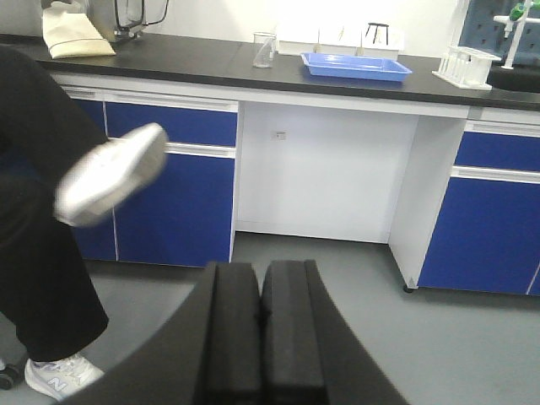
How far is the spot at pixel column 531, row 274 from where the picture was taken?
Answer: 1.40 meters.
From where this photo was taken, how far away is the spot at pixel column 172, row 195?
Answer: 1.32 meters.
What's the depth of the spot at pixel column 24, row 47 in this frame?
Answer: 1.26 meters.
